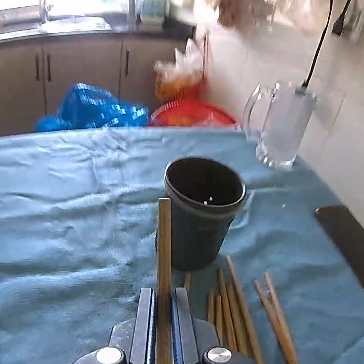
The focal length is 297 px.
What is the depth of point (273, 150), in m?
0.522
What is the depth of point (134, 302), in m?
0.291
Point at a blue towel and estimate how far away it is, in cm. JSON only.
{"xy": [12, 236], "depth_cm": 32.8}
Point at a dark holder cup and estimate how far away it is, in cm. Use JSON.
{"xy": [202, 216], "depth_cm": 27.0}
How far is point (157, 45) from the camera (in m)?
1.239
